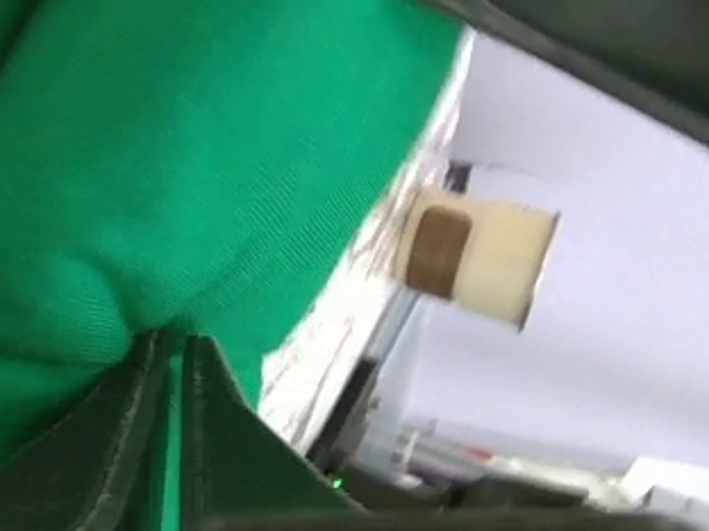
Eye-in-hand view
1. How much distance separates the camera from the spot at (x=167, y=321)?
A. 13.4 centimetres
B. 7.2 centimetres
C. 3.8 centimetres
A
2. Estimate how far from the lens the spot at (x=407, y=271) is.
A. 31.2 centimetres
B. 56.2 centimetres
B
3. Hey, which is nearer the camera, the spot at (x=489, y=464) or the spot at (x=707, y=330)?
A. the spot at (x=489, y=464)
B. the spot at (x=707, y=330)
B
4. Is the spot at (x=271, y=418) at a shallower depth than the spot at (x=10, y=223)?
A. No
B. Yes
A
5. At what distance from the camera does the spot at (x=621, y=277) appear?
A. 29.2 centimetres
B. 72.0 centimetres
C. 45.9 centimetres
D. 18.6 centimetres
B
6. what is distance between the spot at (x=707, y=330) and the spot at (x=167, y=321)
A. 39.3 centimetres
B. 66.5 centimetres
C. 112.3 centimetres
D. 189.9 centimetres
B
